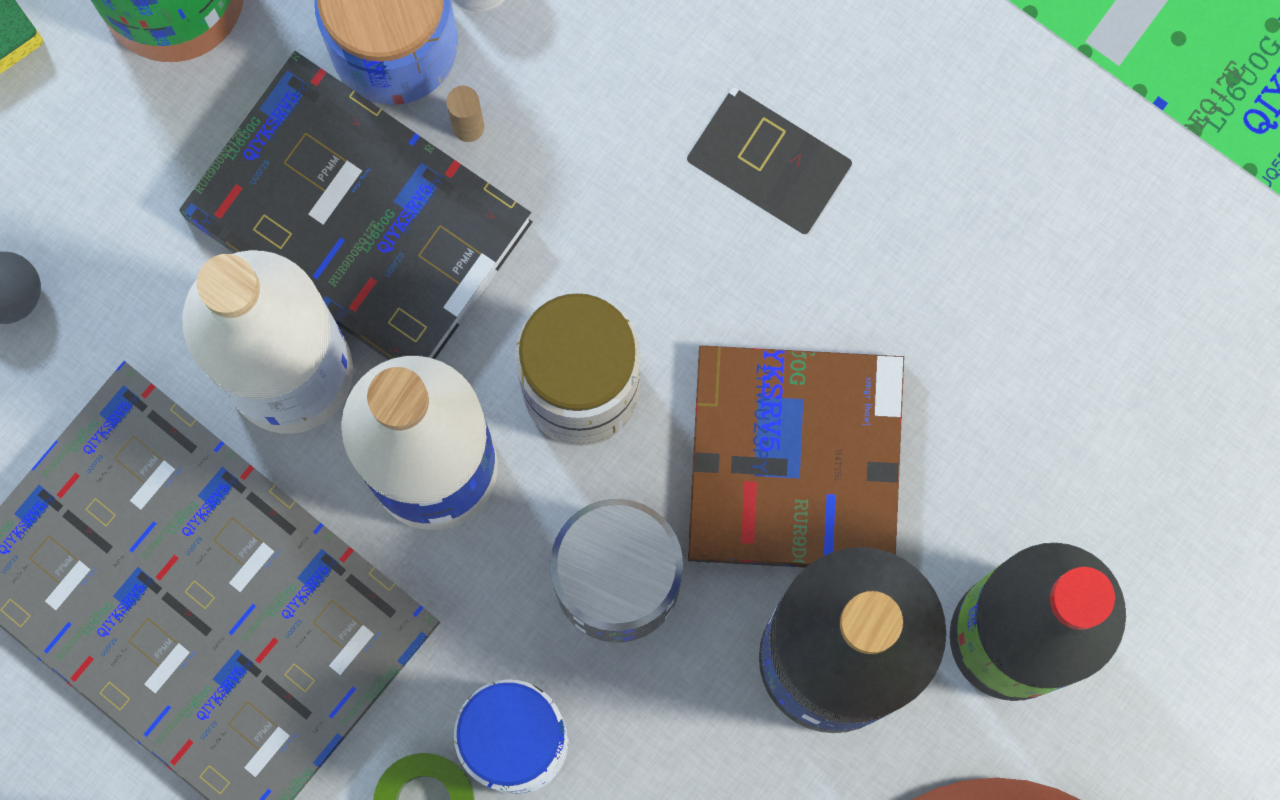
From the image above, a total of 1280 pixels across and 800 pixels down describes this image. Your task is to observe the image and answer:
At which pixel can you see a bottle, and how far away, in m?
[1038, 622], 1.673 m

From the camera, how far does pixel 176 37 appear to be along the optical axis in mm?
1899

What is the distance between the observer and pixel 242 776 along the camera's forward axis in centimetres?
187.7

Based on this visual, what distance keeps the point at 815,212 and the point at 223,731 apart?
18.31 inches

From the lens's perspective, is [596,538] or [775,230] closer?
[596,538]

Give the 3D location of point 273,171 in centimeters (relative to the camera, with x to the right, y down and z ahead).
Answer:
(-21.6, -13.5, 191.4)

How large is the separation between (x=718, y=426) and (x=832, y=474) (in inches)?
2.85

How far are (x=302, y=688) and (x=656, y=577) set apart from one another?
0.23m

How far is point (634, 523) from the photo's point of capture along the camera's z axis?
1.80 m

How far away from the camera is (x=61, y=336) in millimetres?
1930

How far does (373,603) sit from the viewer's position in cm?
189.1

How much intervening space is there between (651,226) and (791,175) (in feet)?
0.29

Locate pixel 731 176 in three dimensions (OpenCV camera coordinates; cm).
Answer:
(5.5, -13.4, 194.4)

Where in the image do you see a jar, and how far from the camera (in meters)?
[579,369], 1.774 meters

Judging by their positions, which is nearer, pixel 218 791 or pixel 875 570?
pixel 875 570

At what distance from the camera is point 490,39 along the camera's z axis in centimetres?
195.6

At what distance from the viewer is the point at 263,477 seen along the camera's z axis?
190.1 centimetres

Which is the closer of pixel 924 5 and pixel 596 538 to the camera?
pixel 596 538

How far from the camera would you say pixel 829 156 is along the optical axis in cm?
194.5
